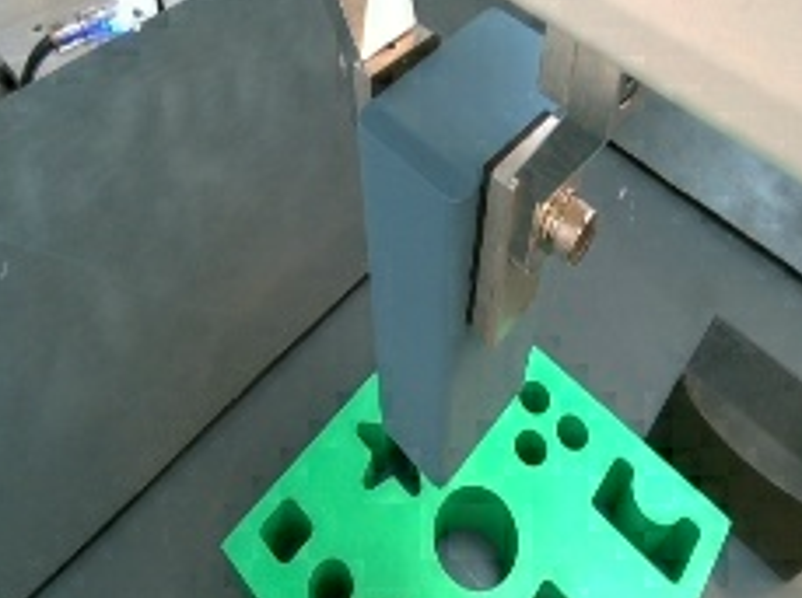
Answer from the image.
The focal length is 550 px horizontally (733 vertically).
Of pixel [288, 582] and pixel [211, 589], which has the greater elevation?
It's pixel [288, 582].

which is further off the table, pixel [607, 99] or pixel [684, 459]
Pixel [607, 99] is higher.

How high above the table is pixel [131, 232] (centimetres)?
Its height is 11.8 cm.

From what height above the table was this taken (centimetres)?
The camera is at 37.0 cm.

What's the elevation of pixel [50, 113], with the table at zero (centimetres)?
It's 18.6 cm up.

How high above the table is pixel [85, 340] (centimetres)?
It's 9.3 cm up.

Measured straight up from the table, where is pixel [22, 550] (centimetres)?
Its height is 3.1 cm.

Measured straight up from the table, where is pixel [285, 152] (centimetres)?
It's 9.8 cm up.

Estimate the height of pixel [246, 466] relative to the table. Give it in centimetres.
Its height is 0.0 cm.

